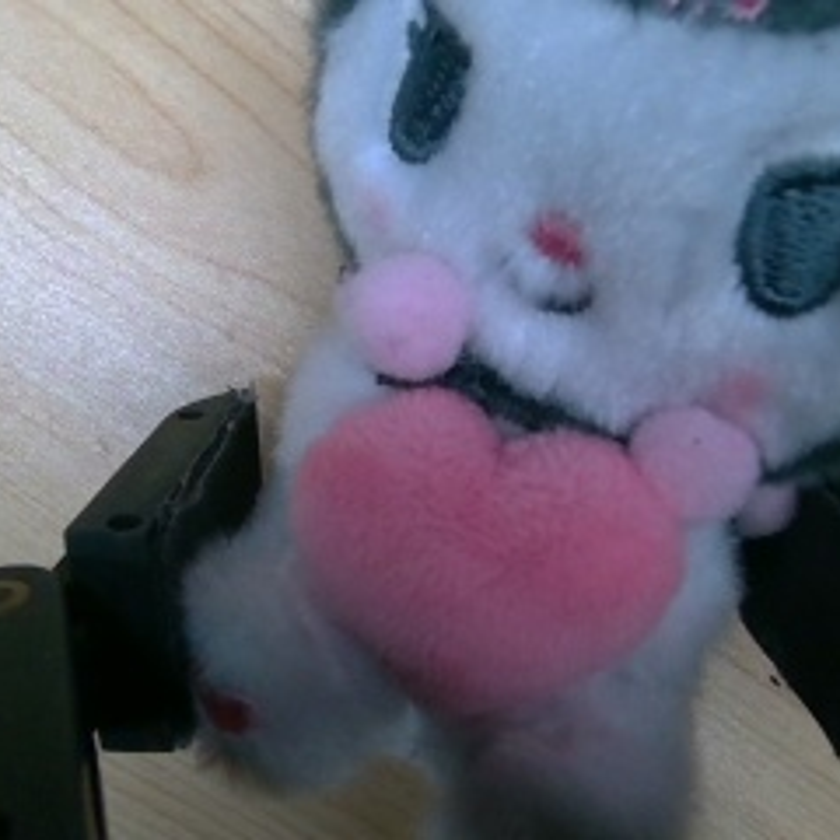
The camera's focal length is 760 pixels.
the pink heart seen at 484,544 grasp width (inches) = 1.1
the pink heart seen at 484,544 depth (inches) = 2.3
